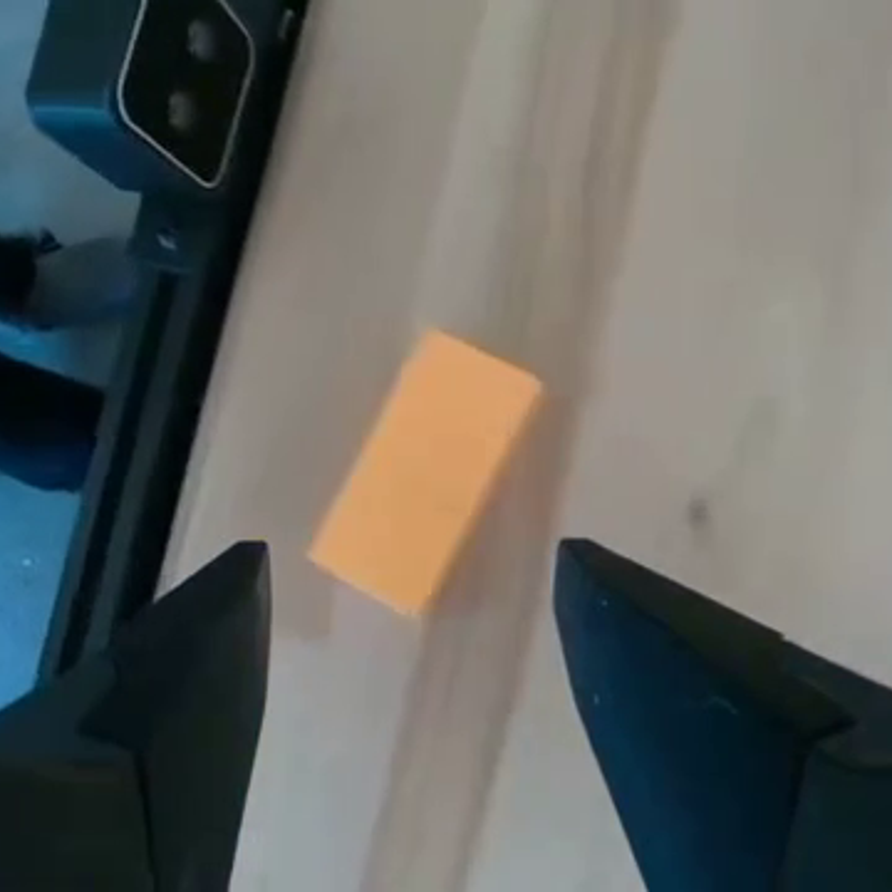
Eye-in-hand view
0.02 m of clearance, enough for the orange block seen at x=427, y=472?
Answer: No
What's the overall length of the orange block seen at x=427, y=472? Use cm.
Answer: I make the orange block seen at x=427, y=472 about 6.3 cm.
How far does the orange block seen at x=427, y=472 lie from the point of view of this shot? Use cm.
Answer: The depth is 18.9 cm.
